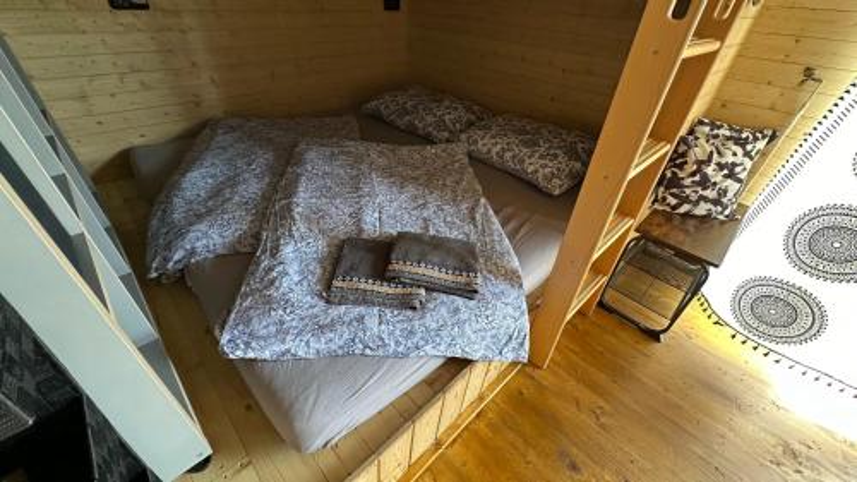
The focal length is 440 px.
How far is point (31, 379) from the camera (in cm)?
104.1
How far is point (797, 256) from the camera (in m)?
2.214
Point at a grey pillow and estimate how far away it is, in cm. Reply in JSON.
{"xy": [532, 151], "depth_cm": 249.5}
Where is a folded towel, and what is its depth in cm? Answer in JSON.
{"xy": [369, 278], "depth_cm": 162.9}
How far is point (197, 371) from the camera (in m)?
1.730
